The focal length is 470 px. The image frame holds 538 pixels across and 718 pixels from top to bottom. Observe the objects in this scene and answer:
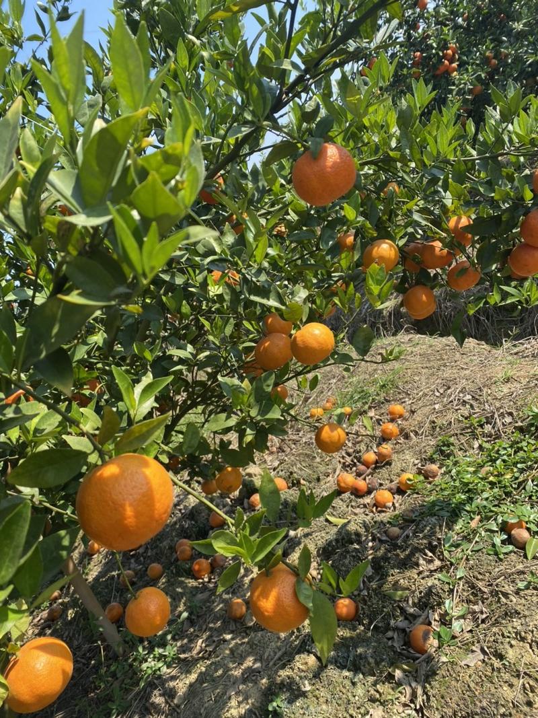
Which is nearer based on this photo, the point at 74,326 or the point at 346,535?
the point at 74,326

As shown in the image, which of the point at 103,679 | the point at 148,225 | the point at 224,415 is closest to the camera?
the point at 148,225

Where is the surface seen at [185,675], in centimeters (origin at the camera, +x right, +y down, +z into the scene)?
(-36, 137, 204)

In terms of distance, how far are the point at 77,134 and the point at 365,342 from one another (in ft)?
3.53

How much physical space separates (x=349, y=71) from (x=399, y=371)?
2534 millimetres

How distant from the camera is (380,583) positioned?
2148 millimetres

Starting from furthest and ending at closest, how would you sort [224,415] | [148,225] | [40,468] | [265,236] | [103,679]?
[103,679] > [224,415] > [265,236] > [40,468] > [148,225]

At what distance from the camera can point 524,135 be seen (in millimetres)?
1344

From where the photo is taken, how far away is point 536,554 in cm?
201

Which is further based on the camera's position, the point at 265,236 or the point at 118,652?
the point at 118,652

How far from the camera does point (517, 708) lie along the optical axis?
5.02ft

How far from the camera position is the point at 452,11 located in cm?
606

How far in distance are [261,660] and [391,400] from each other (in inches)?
88.0

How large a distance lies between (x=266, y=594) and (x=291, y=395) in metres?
3.41

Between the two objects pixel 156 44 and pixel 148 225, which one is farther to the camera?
pixel 156 44

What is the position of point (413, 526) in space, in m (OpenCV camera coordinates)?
(0.73, 0.84, 2.36)

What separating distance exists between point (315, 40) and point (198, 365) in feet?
3.36

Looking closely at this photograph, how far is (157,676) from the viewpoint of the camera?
2062 millimetres

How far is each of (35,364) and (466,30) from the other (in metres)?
7.61

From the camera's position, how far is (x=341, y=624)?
205 cm

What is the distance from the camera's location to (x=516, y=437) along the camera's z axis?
2.69 metres

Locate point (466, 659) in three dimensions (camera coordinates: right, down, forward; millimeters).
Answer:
(727, 1107, 1731)

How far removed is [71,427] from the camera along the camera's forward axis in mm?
986
